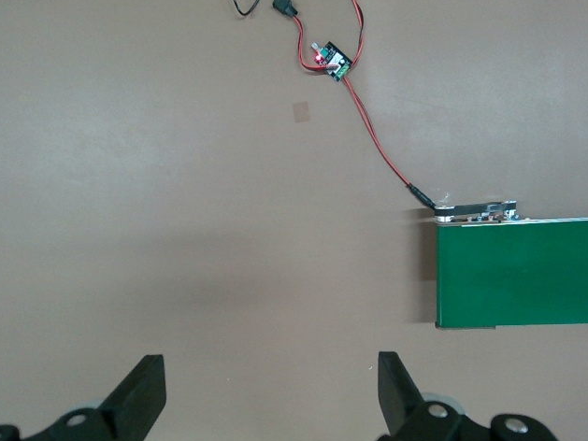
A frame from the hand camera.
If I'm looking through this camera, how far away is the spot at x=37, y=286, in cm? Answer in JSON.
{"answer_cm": 63.8}
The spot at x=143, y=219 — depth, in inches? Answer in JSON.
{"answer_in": 23.8}
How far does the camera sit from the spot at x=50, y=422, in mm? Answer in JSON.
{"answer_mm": 674}
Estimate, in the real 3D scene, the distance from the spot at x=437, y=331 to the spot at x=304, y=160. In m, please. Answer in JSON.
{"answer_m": 0.355}
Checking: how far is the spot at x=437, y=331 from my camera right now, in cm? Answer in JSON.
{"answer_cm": 59.1}
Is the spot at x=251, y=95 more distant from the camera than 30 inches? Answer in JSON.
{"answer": false}
